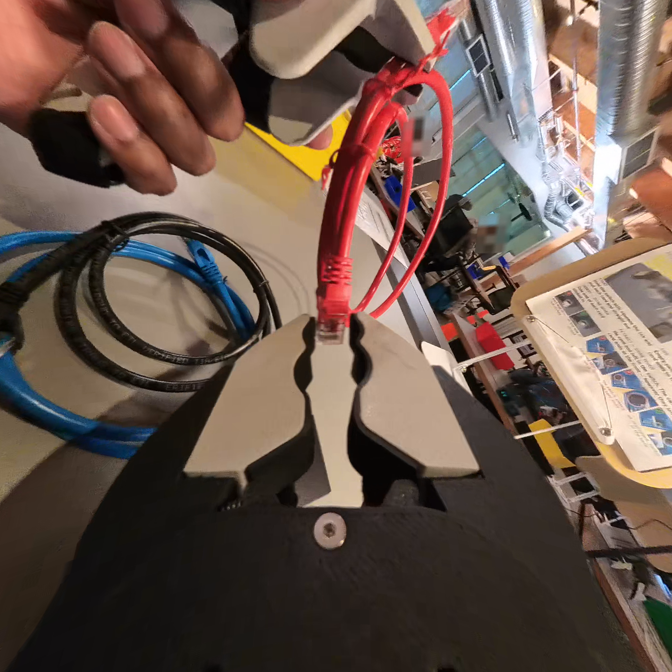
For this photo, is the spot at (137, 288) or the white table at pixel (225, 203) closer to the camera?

spot at (137, 288)

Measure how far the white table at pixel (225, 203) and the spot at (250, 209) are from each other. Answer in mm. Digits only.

32

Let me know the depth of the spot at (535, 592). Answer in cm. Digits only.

4.3

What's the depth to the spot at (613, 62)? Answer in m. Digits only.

2.484

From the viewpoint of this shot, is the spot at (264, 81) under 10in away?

yep

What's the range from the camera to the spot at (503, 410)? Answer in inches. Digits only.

57.8

